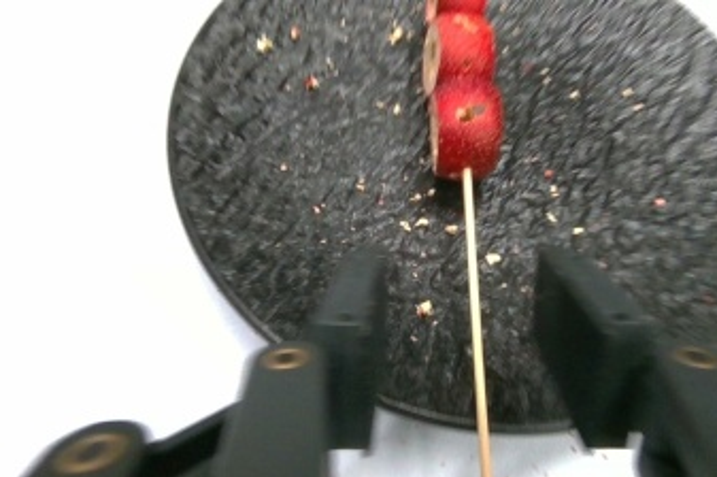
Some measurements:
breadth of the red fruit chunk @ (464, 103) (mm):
22
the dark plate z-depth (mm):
177
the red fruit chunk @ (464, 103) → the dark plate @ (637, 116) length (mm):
84
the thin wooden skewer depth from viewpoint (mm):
143
